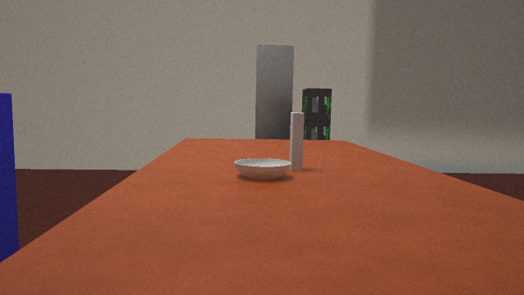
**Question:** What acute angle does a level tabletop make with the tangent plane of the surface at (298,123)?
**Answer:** 90 degrees

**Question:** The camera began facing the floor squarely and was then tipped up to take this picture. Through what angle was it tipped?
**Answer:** 84 degrees

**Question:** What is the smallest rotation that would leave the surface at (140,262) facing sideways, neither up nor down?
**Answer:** 90 degrees

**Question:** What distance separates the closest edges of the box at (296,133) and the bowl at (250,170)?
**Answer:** 3.8 centimetres

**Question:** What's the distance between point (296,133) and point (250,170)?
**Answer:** 14.7 centimetres

